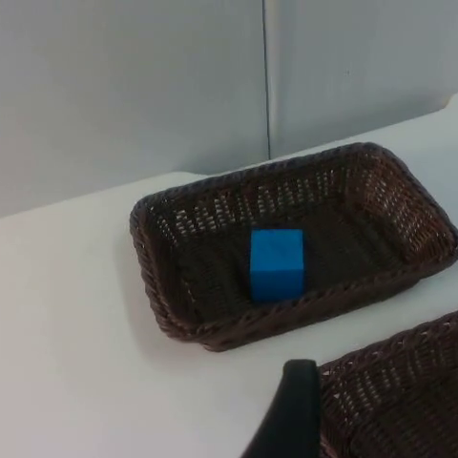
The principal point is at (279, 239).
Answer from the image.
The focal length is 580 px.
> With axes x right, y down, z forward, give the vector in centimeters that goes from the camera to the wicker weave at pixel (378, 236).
[10.6, -0.4, 63.0]
